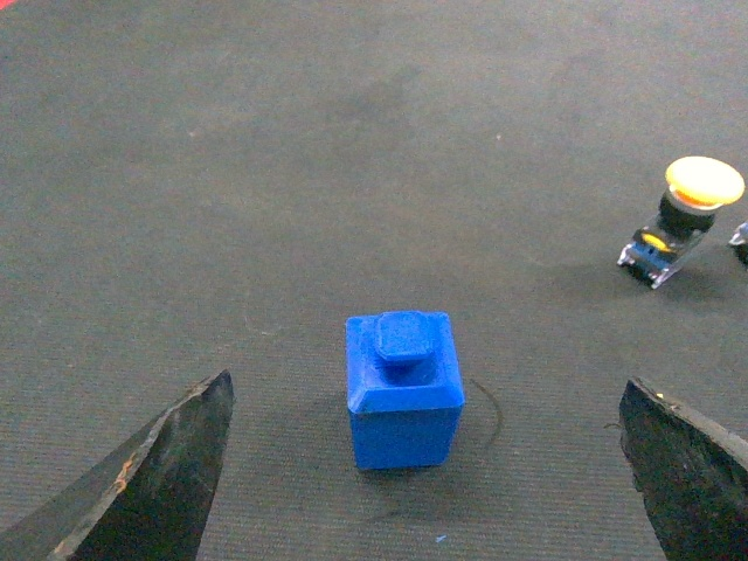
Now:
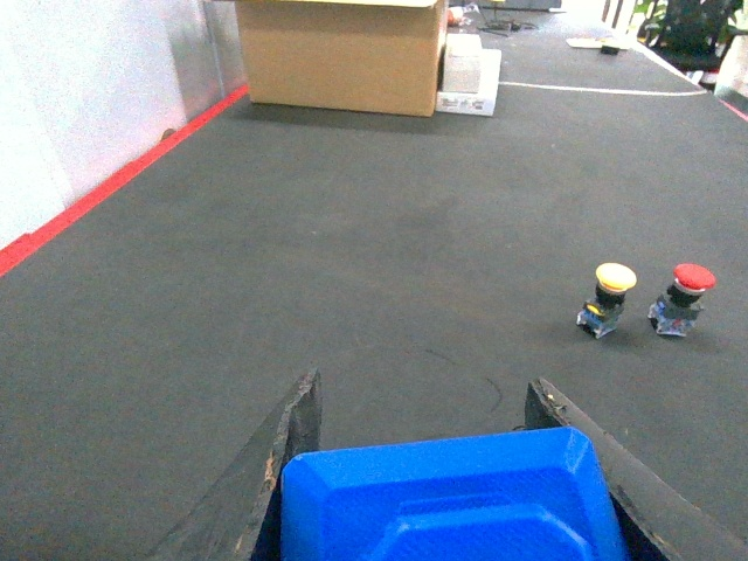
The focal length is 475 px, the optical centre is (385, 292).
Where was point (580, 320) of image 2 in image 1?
[624, 259]
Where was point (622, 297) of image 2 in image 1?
[710, 218]
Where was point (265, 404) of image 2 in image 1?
[61, 475]
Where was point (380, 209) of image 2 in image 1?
[300, 91]
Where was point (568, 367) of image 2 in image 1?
[613, 347]
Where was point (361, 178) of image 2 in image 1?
[274, 46]
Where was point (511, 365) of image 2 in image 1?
[515, 350]
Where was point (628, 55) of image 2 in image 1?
out of view
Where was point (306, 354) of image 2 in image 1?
[153, 358]
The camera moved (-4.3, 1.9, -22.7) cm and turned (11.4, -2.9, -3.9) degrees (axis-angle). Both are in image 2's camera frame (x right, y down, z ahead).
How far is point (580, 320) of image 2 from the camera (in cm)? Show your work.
Match in image 1: (624, 259)
Lens distortion: small
With the camera's turn undone = (624, 259) rotated by (-11.4, 2.9, 3.9) degrees = (656, 372)
Parallax in x = 656 - 580 = 76 px
Pixels from centre = 656 - 385 = 271 px
Depth = (focal length × move right - pixels from centre × move ahead) / parallax = (475 × (-4.3) - 271 × (-22.7)) / 76 = (-2042.5 - (-6151.7)) / 76 = 4109.2 / 76 = 54.1 cm
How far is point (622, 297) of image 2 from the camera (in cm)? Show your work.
Match in image 1: (710, 218)
Lens distortion: small
With the camera's turn undone = (710, 218) rotated by (-11.4, 2.9, 3.9) degrees = (745, 336)
Parallax in x = 745 - 622 = 123 px
Pixels from centre = 745 - 385 = 360 px
Depth = (focal length × move right - pixels from centre × move ahead) / parallax = (475 × (-4.3) - 360 × (-22.7)) / 123 = (-2042.5 - (-8172)) / 123 = 6129.5 / 123 = 49.8 cm
